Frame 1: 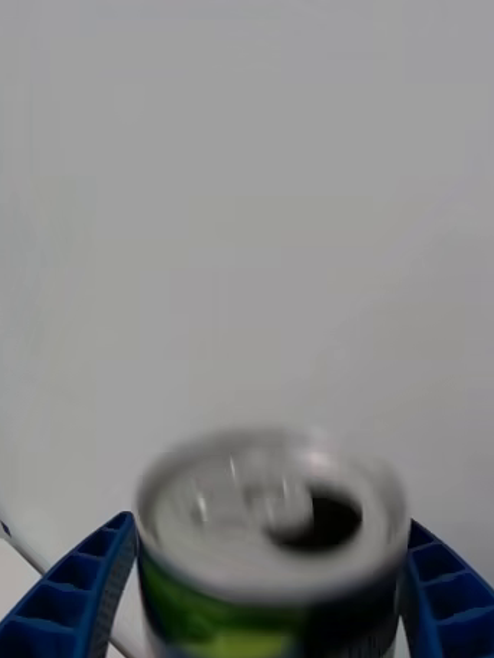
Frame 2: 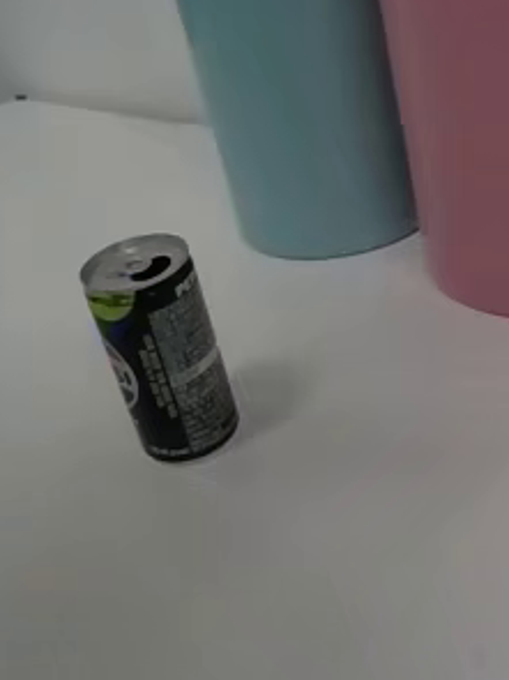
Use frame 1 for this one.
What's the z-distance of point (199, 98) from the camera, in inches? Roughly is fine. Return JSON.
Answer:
{"result_in": 9}
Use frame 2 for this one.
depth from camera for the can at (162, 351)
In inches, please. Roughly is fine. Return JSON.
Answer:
{"result_in": 16}
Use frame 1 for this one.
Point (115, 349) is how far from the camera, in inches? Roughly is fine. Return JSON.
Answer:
{"result_in": 14}
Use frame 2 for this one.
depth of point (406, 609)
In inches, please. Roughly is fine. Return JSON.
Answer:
{"result_in": 14}
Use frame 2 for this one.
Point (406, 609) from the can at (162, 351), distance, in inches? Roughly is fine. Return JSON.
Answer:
{"result_in": 6}
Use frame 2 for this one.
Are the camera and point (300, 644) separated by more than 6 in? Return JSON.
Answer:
{"result": true}
